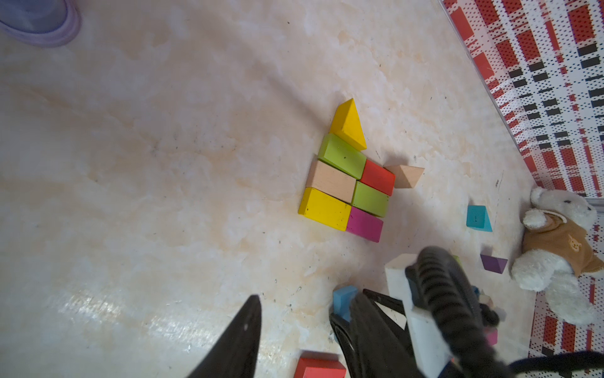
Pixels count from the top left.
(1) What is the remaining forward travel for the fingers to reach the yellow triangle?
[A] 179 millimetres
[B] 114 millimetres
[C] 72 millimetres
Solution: [A] 179 millimetres
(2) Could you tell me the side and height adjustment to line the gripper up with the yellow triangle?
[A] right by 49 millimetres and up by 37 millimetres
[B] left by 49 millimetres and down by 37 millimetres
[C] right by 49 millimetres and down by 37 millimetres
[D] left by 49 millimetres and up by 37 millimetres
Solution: [A] right by 49 millimetres and up by 37 millimetres
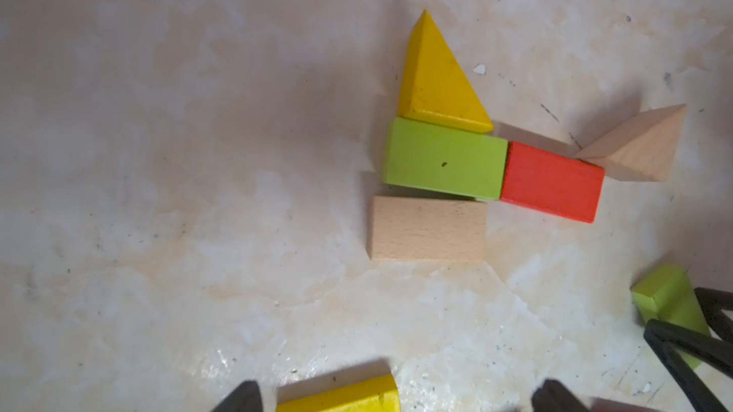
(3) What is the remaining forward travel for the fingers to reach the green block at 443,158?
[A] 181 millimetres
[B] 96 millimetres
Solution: [B] 96 millimetres
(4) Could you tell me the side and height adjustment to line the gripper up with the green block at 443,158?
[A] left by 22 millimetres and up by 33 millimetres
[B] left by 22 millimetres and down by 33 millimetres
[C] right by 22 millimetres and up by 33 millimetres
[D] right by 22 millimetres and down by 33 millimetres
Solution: [C] right by 22 millimetres and up by 33 millimetres
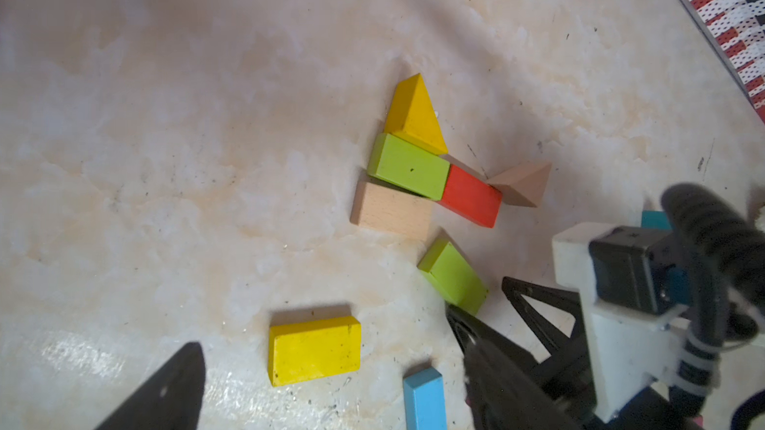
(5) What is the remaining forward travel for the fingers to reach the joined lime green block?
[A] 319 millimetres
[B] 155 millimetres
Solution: [B] 155 millimetres
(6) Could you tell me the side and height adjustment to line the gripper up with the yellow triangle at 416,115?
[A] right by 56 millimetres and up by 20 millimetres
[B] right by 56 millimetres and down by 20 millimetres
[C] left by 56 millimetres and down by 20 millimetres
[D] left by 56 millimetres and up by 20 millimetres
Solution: [A] right by 56 millimetres and up by 20 millimetres
